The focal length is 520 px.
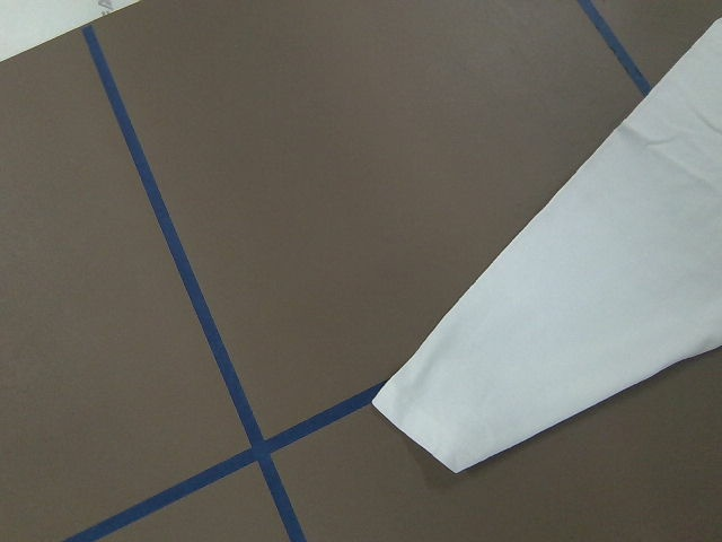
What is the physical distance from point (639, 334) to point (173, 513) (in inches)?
14.14

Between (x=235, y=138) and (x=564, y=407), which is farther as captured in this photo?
(x=235, y=138)

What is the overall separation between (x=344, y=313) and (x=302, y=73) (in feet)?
0.686

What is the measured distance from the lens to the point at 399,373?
38.4cm

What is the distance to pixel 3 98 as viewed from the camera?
45.1cm

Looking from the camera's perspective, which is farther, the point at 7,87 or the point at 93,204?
the point at 7,87

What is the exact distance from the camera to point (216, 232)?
0.417 m

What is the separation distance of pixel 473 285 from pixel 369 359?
0.097 m

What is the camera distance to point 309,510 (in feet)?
1.205

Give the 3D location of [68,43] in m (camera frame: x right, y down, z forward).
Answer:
(-0.259, -0.204, 0.462)

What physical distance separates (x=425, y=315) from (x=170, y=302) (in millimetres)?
196

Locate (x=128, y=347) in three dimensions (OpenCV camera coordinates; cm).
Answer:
(-17.7, 5.5, 39.8)

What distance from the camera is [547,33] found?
1.469 ft

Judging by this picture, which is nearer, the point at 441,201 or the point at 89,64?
the point at 441,201

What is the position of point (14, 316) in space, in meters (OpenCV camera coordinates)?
(-0.270, 0.033, 0.406)

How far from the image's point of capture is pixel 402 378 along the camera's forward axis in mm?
383

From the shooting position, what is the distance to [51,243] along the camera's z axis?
41.9 cm

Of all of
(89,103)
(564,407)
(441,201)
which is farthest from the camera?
(89,103)

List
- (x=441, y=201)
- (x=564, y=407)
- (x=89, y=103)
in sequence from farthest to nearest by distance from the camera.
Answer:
(x=89, y=103), (x=441, y=201), (x=564, y=407)

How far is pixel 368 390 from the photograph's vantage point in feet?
1.263

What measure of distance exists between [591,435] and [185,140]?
0.388 metres

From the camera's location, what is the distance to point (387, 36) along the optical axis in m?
0.452

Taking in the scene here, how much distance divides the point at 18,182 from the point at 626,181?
49.3 centimetres
